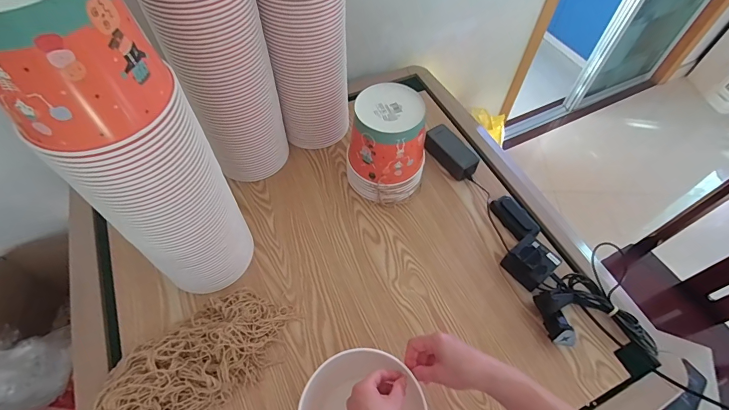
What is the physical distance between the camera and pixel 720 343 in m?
1.014

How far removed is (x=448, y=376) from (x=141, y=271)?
58.6cm

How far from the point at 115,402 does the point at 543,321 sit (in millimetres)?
692

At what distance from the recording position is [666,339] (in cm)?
99.8

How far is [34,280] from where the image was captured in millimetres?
1029

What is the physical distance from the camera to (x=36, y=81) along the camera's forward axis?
314 mm

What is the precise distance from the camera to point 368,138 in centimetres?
68.2

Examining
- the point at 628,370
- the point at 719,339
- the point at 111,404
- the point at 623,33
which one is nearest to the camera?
the point at 111,404

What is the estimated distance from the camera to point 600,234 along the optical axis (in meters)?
1.969

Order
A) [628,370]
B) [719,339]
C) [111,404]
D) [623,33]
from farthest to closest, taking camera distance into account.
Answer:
[623,33] > [719,339] > [628,370] > [111,404]

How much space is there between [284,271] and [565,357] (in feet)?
1.698

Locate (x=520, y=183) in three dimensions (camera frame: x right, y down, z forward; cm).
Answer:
(35.0, -4.9, 85.2)

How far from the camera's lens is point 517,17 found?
1.277 metres

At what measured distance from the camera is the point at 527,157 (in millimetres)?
1946

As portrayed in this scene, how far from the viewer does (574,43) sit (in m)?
2.204

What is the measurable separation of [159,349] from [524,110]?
2107 mm

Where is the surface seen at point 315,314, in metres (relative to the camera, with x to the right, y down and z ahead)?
(-0.088, 0.196, 0.677)

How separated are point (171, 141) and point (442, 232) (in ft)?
1.730

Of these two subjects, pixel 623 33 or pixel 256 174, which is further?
pixel 623 33

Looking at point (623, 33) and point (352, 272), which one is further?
point (623, 33)

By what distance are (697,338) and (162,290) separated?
132.9 centimetres

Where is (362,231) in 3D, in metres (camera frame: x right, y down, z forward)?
(-0.005, 0.054, 0.773)

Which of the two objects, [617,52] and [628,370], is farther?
[617,52]
